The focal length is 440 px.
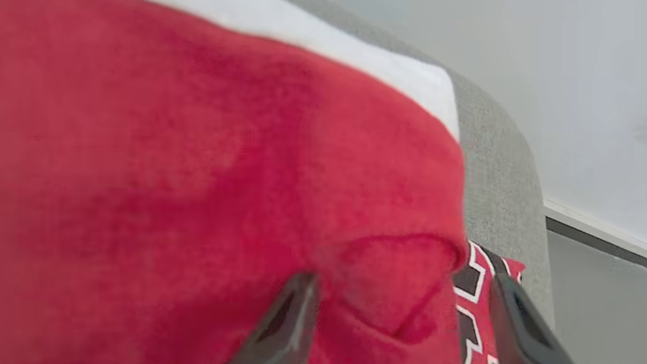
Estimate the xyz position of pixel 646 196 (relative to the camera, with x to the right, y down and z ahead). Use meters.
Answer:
(0.441, 0.013, 0.532)

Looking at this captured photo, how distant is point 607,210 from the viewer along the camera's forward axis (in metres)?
0.57

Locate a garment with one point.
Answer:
(110, 172)

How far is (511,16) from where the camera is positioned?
1.279 feet

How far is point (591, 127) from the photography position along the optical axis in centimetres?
46.3

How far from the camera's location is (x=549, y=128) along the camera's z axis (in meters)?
0.48

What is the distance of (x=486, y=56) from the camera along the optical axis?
0.43m

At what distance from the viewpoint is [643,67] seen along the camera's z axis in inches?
15.26

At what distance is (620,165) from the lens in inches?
19.62

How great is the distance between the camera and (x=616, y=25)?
36.7 cm
